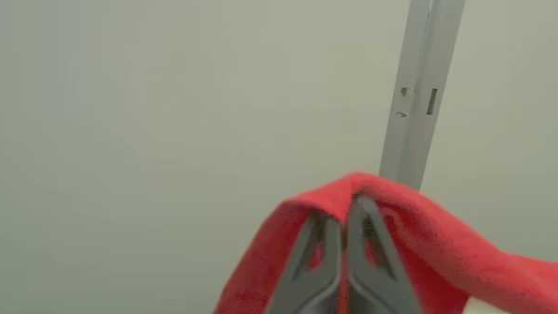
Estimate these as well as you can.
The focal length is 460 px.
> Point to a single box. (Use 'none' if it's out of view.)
none
